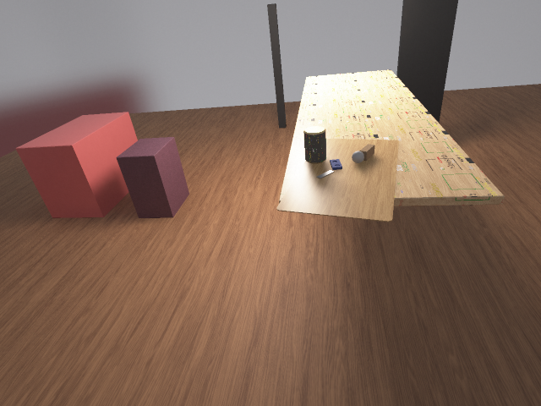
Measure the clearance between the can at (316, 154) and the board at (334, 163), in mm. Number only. 17
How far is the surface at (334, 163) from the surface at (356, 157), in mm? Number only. 73
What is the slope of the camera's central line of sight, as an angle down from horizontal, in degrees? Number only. 31
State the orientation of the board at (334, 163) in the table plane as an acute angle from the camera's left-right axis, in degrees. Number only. 90
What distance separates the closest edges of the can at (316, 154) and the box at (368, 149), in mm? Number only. 111
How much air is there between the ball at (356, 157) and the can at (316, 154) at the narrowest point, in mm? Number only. 88
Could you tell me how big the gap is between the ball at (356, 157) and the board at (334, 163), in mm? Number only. 39
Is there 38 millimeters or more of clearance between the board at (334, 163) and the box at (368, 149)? Yes.
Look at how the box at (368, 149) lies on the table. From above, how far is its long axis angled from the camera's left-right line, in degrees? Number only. 52
